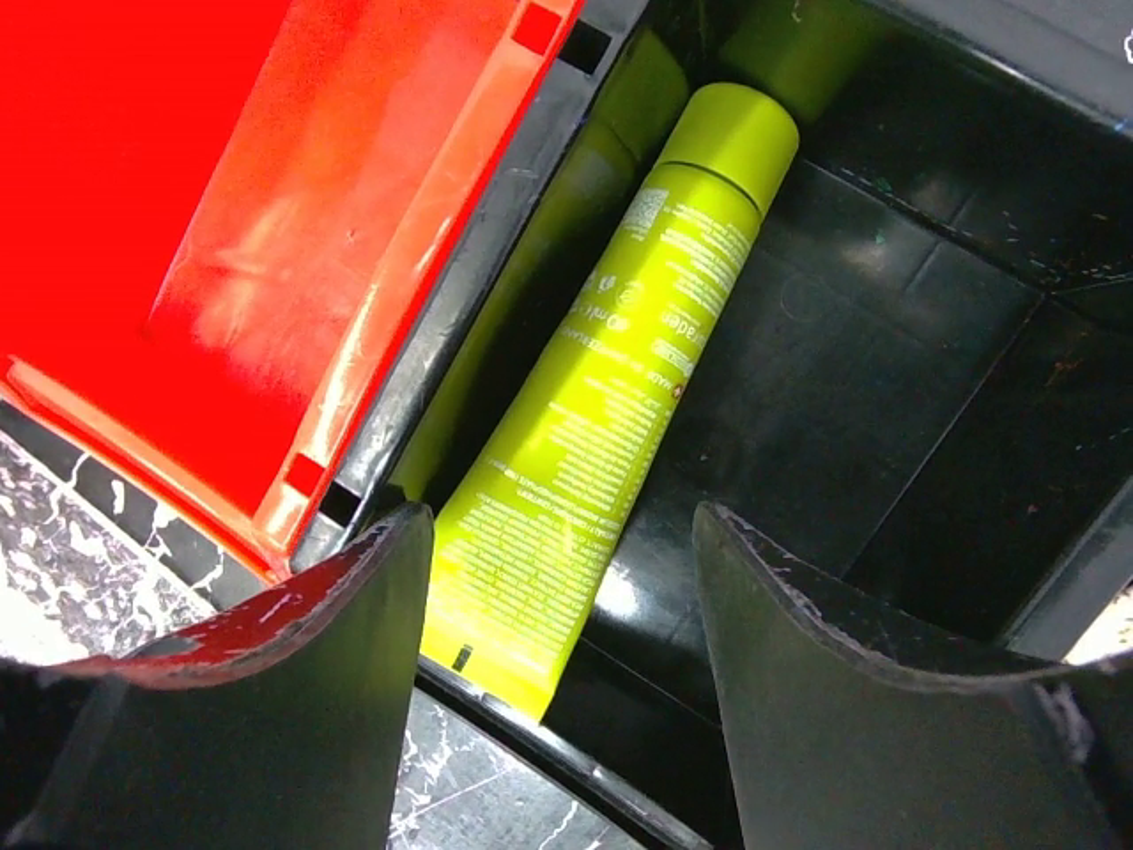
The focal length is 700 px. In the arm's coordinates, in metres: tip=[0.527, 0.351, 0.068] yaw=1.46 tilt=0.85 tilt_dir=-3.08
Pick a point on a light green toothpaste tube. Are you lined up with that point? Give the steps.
Light green toothpaste tube: pixel (601, 408)
Going straight down, the gripper lands at: (572, 517)
Gap right in the picture ~ 0.007 m
Gap up in the picture ~ 0.024 m
Picture right, in the arm's axes = (cos(yaw), sin(yaw)) = (cos(1.46), sin(1.46)) = (0.111, 0.994)
Picture up, in the arm's axes = (-sin(yaw), cos(yaw)) = (-0.994, 0.111)
Move = gap right * picture right + gap up * picture up = 0.007 * (0.111, 0.994) + 0.024 * (-0.994, 0.111) = (-0.023, 0.010) m
Target = tip + move = (0.527, 0.351) + (-0.023, 0.010) = (0.504, 0.361) m
Length of the move = sqrt((-0.023)**2 + 0.010**2) = 0.025 m
Lined up (within 0.02 m)? 0.025 >= 0.02, so no
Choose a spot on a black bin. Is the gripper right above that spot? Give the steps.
Black bin: pixel (850, 390)
Going straight down, the gripper lands at: (572, 517)
Gap right in the picture ~ 0.066 m
Gap up in the picture ~ 0.029 m
Picture right, in the arm's axes = (cos(yaw), sin(yaw)) = (cos(1.46), sin(1.46)) = (0.111, 0.994)
Picture up, in the arm's axes = (-sin(yaw), cos(yaw)) = (-0.994, 0.111)
Move = gap right * picture right + gap up * picture up = 0.066 * (0.111, 0.994) + 0.029 * (-0.994, 0.111) = (-0.022, 0.069) m
Target = tip + move = (0.527, 0.351) + (-0.022, 0.069) = (0.505, 0.420) m
Length of the move = sqrt((-0.022)**2 + 0.069**2) = 0.072 m
Lined up (within 0.02 m)? 0.072 >= 0.02, so no
